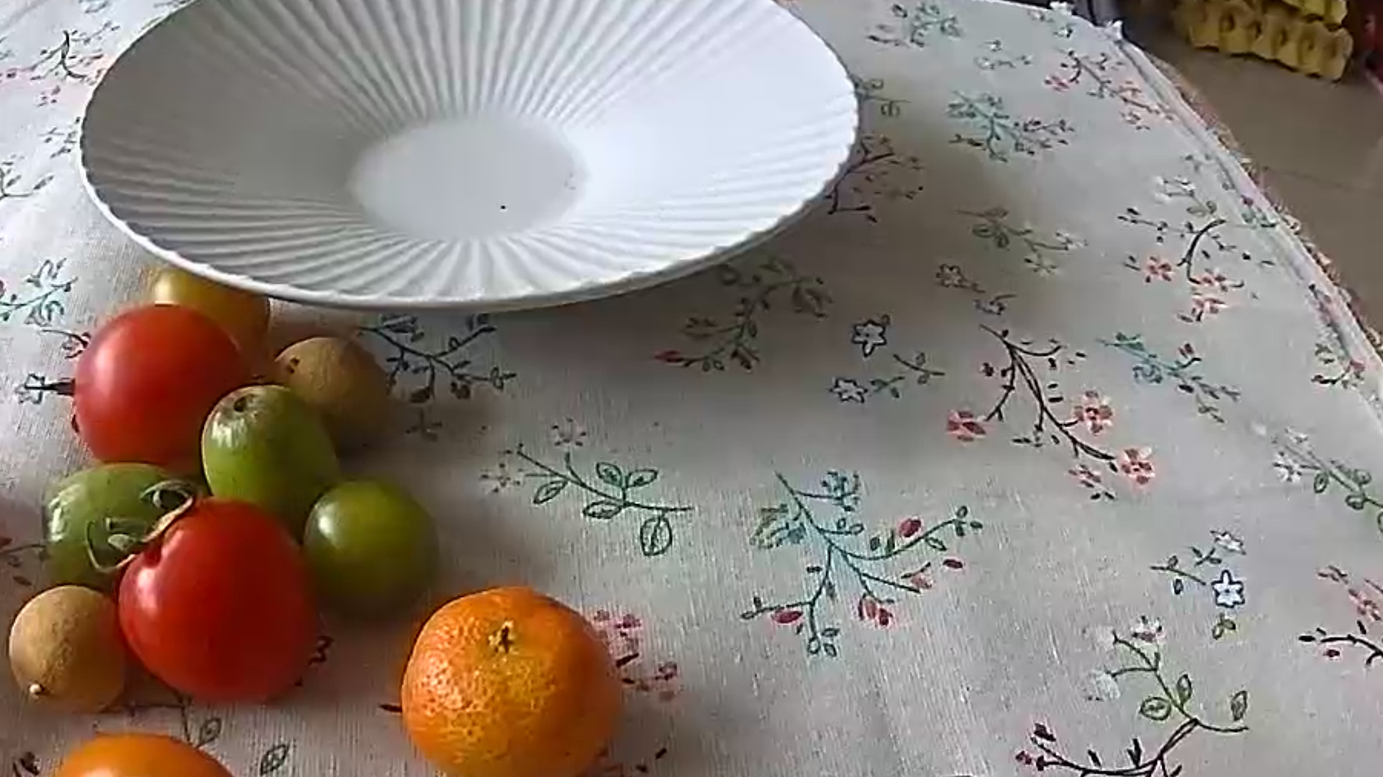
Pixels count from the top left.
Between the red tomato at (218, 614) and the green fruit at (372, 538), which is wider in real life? The red tomato
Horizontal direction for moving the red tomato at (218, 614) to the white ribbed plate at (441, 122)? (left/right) Right
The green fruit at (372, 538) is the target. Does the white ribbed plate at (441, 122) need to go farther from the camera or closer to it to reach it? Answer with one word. Closer
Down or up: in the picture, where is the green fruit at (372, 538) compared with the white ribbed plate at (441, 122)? Down
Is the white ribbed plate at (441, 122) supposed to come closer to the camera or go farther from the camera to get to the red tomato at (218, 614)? Closer
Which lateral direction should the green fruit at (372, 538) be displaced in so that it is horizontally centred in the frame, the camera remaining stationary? Right
